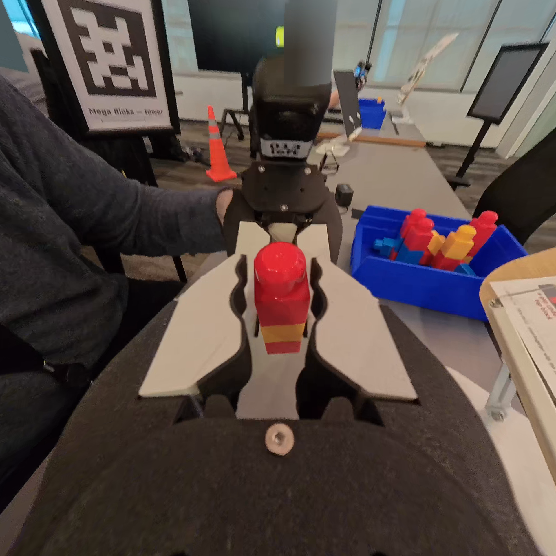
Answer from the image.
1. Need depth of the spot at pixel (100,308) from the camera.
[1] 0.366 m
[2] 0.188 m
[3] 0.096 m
1
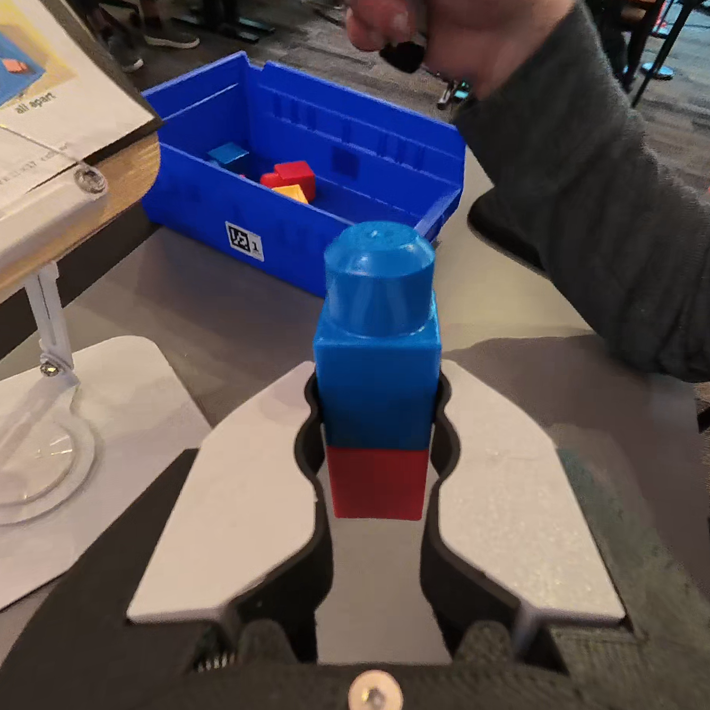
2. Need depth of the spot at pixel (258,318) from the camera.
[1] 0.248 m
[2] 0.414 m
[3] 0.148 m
2
